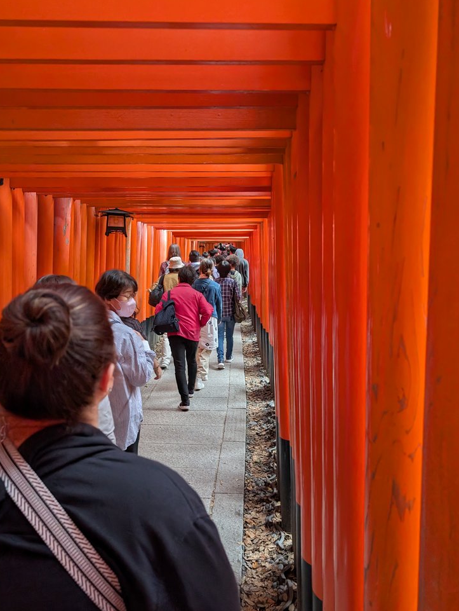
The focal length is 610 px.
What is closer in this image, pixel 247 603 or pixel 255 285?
pixel 247 603

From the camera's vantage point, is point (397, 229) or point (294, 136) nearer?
point (397, 229)

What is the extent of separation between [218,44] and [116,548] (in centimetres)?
169

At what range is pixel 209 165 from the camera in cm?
458

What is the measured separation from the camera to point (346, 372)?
74.6 inches

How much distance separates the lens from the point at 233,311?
1101 centimetres

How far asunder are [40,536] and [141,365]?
2491mm

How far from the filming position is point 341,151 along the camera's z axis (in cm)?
187

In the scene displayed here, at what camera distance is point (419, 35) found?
4.34ft

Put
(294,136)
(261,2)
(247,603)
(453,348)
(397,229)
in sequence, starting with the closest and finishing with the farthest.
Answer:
(453,348), (397,229), (261,2), (294,136), (247,603)

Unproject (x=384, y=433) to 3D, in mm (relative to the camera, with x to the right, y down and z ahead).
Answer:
(377, 310, 1479)

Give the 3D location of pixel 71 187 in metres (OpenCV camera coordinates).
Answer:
(-1.42, -1.06, 5.45)

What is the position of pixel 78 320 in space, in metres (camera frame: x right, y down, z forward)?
(-0.29, 0.03, 1.15)

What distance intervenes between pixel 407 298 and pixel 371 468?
448 millimetres

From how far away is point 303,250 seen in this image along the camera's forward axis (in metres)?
2.88

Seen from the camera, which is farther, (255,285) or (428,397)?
(255,285)

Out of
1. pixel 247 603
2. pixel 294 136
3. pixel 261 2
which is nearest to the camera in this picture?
pixel 261 2

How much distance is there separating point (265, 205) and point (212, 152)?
2980mm

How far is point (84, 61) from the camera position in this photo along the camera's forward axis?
2129mm

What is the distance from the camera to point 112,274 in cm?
367

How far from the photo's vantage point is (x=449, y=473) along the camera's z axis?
1.08 m

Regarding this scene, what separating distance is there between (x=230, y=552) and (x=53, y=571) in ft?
11.3

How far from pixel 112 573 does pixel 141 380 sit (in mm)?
2511
